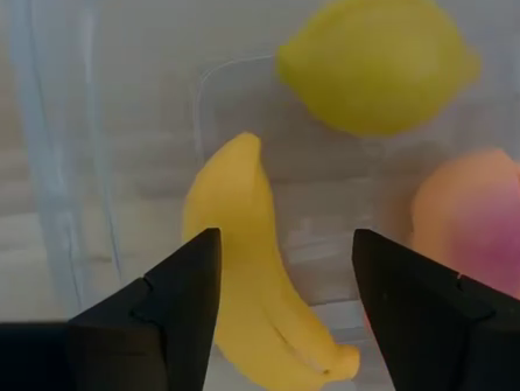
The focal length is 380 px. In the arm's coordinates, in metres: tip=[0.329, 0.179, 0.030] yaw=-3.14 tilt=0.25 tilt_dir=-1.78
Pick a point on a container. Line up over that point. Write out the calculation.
Container: pixel (53, 146)
Where the gripper would land: (277, 227)
Error right in the picture ≈ -0.082 m
Error up in the picture ≈ 0.030 m
Picture right, in the arm's axes = (cos(yaw), sin(yaw)) = (cos(-3.14), sin(-3.14)) = (-1.000, -0.002)
Picture up, in the arm's axes = (-sin(yaw), cos(yaw)) = (0.002, -1.000)
Move = error right × picture right + error up × picture up = -0.082 × (-1.000, -0.002) + 0.030 × (0.002, -1.000) = (0.082, -0.030) m
Target = tip + move = (0.329, 0.179) + (0.082, -0.030) = (0.411, 0.149) m
Length of the move = √(0.082² + (-0.030)²) = 0.087 m
Lined up already (within 0.02 m)? 0.087 ≥ 0.02, so no
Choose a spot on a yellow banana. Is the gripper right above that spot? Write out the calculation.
Yellow banana: pixel (240, 262)
Where the gripper would land: (277, 227)
Error right in the picture ≈ -0.014 m
Error up in the picture ≈ -0.004 m
Picture right, in the arm's axes = (cos(yaw), sin(yaw)) = (cos(-3.14), sin(-3.14)) = (-1.000, -0.002)
Picture up, in the arm's axes = (-sin(yaw), cos(yaw)) = (0.002, -1.000)
Move = error right × picture right + error up × picture up = -0.014 × (-1.000, -0.002) + (-0.004) × (0.002, -1.000) = (0.014, 0.004) m
Target = tip + move = (0.329, 0.179) + (0.014, 0.004) = (0.343, 0.183) m
Length of the move = √(0.014² + 0.004²) = 0.015 m
Lined up (within 0.02 m)? 0.015 < 0.02, so yes
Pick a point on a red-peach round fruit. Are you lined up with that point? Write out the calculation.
Red-peach round fruit: pixel (503, 234)
Where the gripper would land: (277, 227)
Error right in the picture ≈ 0.057 m
Error up in the picture ≈ 0.006 m
Picture right, in the arm's axes = (cos(yaw), sin(yaw)) = (cos(-3.14), sin(-3.14)) = (-1.000, -0.002)
Picture up, in the arm's axes = (-sin(yaw), cos(yaw)) = (0.002, -1.000)
Move = error right × picture right + error up × picture up = 0.057 × (-1.000, -0.002) + 0.006 × (0.002, -1.000) = (-0.057, -0.006) m
Target = tip + move = (0.329, 0.179) + (-0.057, -0.006) = (0.272, 0.173) m
Length of the move = √((-0.057)² + (-0.006)²) = 0.057 m
Lined up (within 0.02 m)? 0.057 ≥ 0.02, so no
